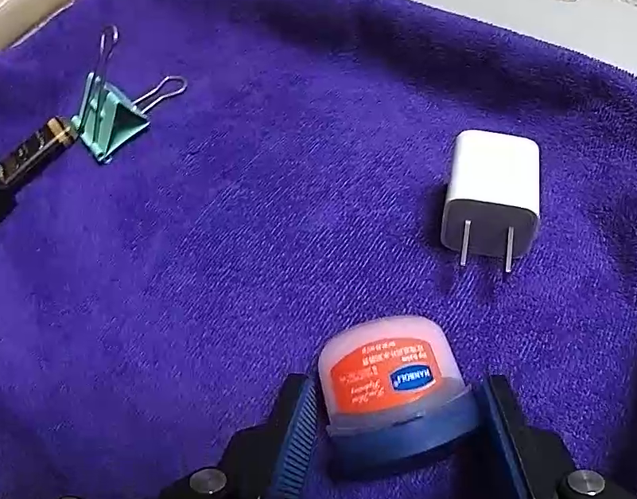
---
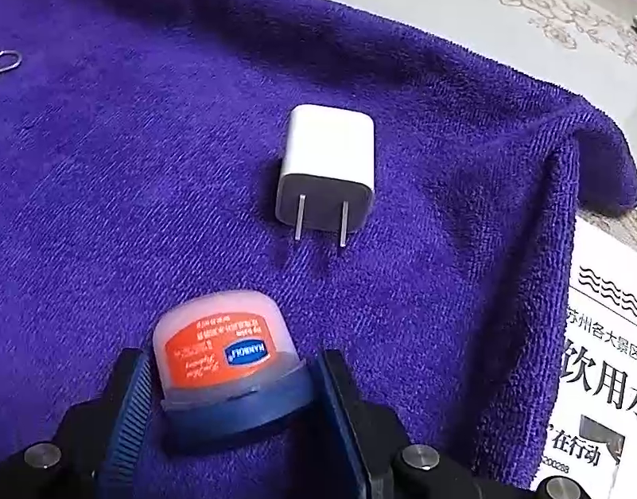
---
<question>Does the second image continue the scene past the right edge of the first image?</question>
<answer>Yes</answer>
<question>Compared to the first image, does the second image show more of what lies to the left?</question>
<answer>No</answer>
